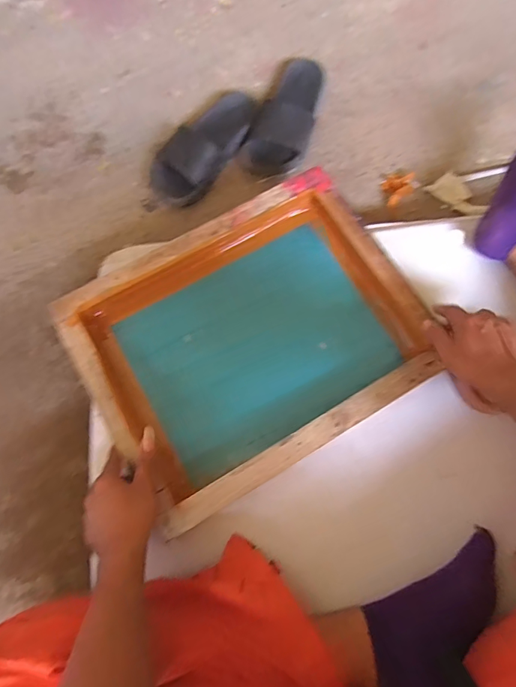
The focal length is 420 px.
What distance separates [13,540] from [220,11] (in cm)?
104.5

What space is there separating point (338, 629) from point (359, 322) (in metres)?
0.40

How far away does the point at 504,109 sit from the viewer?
2.683 ft

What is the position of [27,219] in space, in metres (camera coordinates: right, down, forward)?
(-0.416, -0.224, 0.756)

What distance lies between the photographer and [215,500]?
0.54 m

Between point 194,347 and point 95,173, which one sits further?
point 95,173

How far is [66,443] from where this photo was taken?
64.6 cm

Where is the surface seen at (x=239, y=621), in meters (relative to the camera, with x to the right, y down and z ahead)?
(-0.020, 0.306, 0.460)

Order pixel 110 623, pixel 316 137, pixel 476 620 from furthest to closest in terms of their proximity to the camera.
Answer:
1. pixel 316 137
2. pixel 476 620
3. pixel 110 623

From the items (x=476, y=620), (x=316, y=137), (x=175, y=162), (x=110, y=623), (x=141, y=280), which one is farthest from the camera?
(x=316, y=137)

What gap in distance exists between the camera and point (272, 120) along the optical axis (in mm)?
752

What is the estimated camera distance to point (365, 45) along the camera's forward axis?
87.0 cm

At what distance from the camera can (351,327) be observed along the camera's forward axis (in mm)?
633

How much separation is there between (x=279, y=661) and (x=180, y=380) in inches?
14.15

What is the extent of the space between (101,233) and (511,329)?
674mm

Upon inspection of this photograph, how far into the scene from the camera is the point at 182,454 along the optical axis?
0.59m

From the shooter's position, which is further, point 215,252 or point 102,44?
point 102,44

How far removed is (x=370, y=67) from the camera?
33.80 inches

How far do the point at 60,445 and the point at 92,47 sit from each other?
793 millimetres

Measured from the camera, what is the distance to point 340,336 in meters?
0.63

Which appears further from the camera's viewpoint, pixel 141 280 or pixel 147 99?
pixel 147 99

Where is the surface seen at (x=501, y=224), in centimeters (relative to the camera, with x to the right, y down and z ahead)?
(36.6, -17.9, 62.9)

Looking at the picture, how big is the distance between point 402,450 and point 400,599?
0.638ft
